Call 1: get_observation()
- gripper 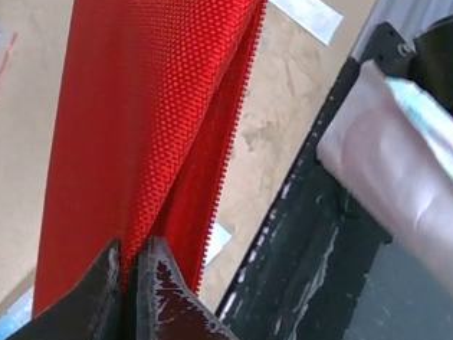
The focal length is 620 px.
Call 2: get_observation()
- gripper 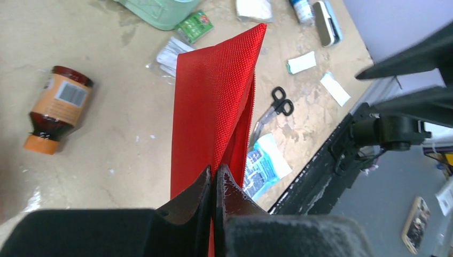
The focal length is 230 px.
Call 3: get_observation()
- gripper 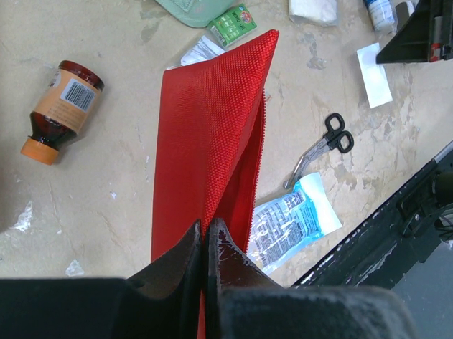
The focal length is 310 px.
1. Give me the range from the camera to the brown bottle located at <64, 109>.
Approximately 0.284 meters.
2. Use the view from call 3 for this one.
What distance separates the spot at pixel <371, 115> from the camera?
That's 0.496 meters.
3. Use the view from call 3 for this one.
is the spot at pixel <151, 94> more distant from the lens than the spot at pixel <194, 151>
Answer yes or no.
Yes.
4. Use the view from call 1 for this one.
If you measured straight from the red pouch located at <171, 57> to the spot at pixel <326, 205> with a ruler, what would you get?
roughly 0.431 meters
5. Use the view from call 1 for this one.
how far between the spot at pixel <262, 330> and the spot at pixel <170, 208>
~0.355 meters
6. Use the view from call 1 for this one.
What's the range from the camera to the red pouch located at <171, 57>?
Maybe 0.129 meters.
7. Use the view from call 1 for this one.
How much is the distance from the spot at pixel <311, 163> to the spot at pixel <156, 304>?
~0.454 meters
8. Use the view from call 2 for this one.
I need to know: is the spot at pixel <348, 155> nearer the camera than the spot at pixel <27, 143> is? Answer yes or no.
No.
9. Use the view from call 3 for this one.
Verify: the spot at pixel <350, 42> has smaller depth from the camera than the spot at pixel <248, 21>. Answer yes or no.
No.
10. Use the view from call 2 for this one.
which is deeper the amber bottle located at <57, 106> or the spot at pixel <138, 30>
The farther one is the spot at pixel <138, 30>.
